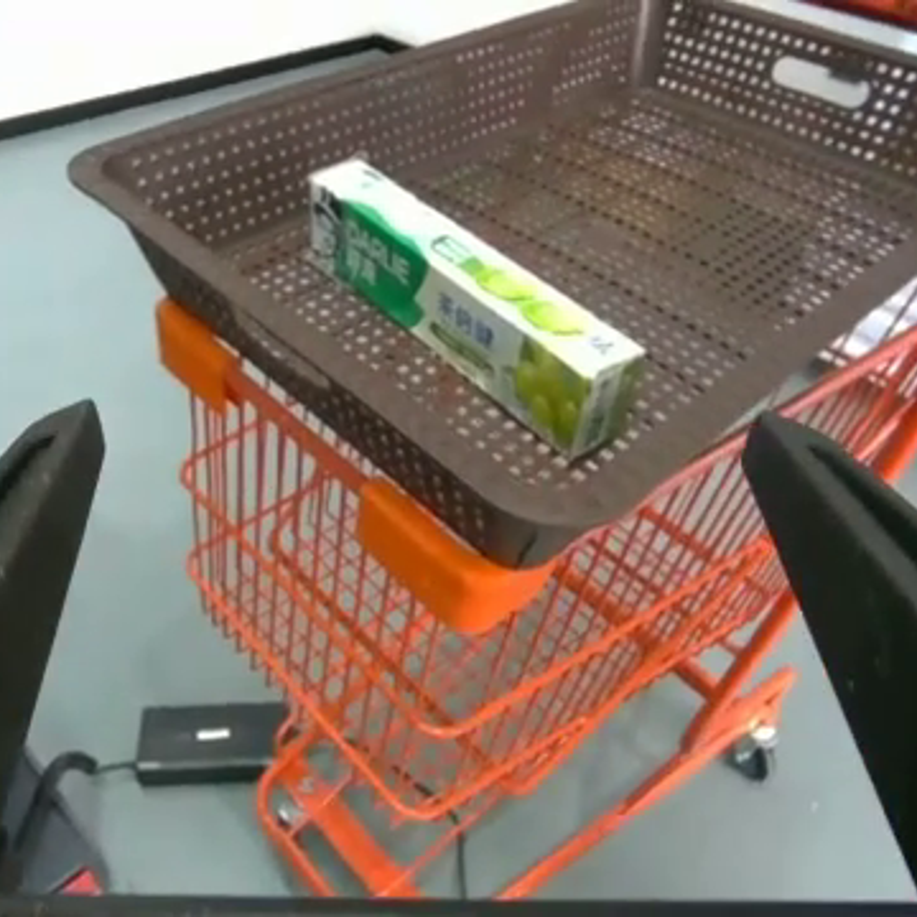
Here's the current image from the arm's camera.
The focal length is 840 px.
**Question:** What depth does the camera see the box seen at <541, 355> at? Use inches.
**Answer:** Estimated at 15.6 inches.

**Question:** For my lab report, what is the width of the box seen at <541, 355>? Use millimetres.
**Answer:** My estimate is 61 millimetres.

